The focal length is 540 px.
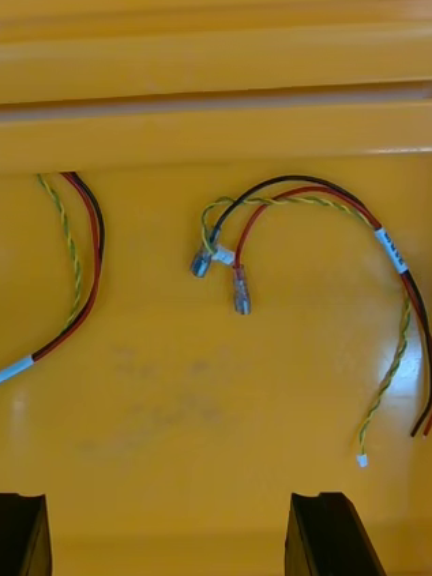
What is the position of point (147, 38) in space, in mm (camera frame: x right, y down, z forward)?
(-17, -63, 130)

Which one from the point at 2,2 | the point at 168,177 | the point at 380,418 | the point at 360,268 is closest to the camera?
the point at 2,2

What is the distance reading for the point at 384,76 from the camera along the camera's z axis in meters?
0.14

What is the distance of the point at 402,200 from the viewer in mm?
227

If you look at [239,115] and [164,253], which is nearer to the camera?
[239,115]

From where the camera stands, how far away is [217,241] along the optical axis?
0.743ft

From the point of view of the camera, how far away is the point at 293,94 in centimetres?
14.3

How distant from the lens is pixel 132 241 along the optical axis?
22.4 centimetres

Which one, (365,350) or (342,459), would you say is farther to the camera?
(342,459)

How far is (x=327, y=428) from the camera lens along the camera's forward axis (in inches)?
11.09

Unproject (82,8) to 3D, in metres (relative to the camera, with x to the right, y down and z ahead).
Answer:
(-0.047, -0.099, 0.180)

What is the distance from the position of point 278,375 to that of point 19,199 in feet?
0.47

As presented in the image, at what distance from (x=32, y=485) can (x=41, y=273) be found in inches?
5.02

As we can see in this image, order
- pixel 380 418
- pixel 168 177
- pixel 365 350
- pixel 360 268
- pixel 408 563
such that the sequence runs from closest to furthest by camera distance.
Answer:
pixel 168 177 < pixel 360 268 < pixel 365 350 < pixel 380 418 < pixel 408 563

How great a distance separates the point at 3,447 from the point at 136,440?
0.224ft

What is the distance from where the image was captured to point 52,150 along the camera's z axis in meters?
0.14

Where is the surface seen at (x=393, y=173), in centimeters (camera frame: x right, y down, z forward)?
(7.1, -4.7, 22.1)

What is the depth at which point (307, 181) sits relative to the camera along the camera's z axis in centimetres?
21.9

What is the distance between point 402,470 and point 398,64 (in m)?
0.23

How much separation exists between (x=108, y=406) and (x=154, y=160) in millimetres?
156

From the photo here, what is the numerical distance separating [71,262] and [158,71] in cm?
11.2

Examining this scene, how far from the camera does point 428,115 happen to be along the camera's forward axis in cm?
14.6

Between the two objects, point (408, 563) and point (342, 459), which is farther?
point (408, 563)
